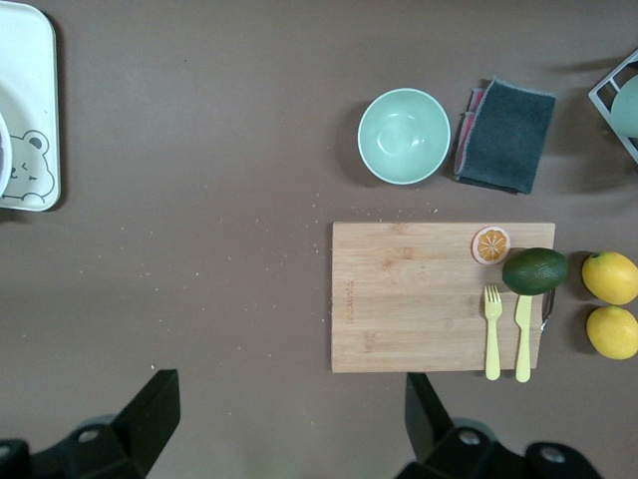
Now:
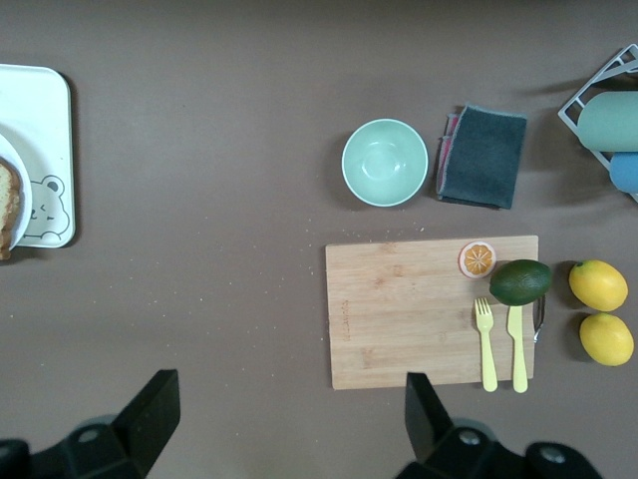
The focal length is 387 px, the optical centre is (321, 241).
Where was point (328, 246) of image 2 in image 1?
[336, 224]
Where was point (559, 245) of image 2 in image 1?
[576, 235]
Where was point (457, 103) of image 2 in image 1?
[483, 76]
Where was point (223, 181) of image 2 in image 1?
[226, 147]
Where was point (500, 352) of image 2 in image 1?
[506, 341]
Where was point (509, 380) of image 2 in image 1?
[512, 369]
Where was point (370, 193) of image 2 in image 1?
[384, 168]
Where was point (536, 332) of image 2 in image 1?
[544, 323]
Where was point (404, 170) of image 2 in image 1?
[422, 146]
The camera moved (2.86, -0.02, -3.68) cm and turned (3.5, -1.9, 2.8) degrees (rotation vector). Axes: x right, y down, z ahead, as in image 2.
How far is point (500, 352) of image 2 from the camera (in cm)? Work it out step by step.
Same point in image 1: (506, 341)
Lens distortion: small
Without the rotation = (506, 341) rotated by (-3.5, 1.9, -2.8) degrees = (531, 359)
Parallax in x = 531 − 500 = 31 px
Pixels from centre = 531 − 321 = 210 px
Depth = (focal length × move right − pixels from centre × move ahead) / parallax = (387 × 2.86 − 210 × (-3.68)) / 31 = (1106.82 − (-772.8)) / 31 = 1879.62 / 31 = 60.6 cm
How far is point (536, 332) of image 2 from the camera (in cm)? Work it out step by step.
Same point in image 1: (544, 323)
Lens distortion: small
Without the rotation = (544, 323) rotated by (-3.5, 1.9, -2.8) degrees = (569, 338)
Parallax in x = 569 − 536 = 33 px
Pixels from centre = 569 − 321 = 248 px
Depth = (focal length × move right − pixels from centre × move ahead) / parallax = (387 × 2.86 − 248 × (-3.68)) / 33 = (1106.82 − (-912.64)) / 33 = 2019.46 / 33 = 61.2 cm
